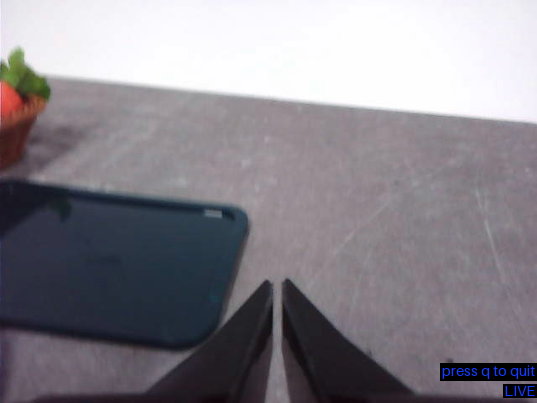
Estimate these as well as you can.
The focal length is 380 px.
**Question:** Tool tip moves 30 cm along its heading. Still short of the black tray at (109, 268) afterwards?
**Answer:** No

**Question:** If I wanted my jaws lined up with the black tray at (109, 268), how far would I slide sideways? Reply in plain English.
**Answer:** I need to move sideways to line up with the black tray at (109, 268), and the move is 13.2 cm to the left.

